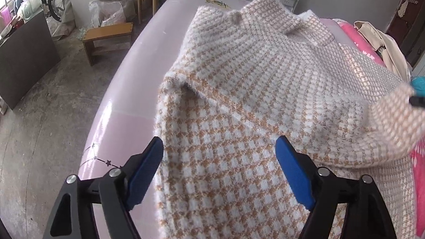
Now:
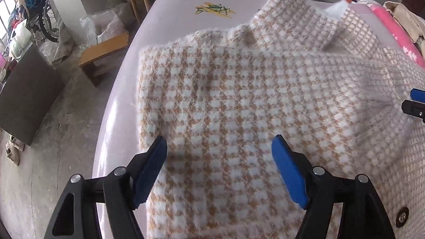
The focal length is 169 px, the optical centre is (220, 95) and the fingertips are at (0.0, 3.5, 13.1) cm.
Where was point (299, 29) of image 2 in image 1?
[271, 18]
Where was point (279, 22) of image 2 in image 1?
[258, 12]
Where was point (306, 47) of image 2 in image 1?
[274, 28]
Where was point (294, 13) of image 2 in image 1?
[269, 9]
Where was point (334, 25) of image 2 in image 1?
[297, 21]
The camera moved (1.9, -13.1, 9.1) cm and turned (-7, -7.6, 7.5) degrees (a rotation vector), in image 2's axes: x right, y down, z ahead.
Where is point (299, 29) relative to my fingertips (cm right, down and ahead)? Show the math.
Same point in image 1: (271, 18)
Lens distortion: too large to triangulate
Estimated depth ~ 19.9 cm
Right of the camera ~ 10.8 cm
Down from the camera ~ -8.9 cm
From the fingertips = (right, down, depth) - fingertips = (10.8, -8.9, 19.9) - (0.0, 3.5, 13.1) = (10.8, -12.4, 6.8) cm
Between the fingers? no
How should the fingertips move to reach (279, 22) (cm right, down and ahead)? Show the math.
Same point in image 1: (258, 12)
Lens distortion: too large to triangulate
Estimated depth ~ 19.8 cm
Right of the camera ~ 7.8 cm
Down from the camera ~ -9.6 cm
From the fingertips = (right, down, depth) - fingertips = (7.8, -9.6, 19.8) - (0.0, 3.5, 13.1) = (7.8, -13.1, 6.7) cm
Between the fingers? no
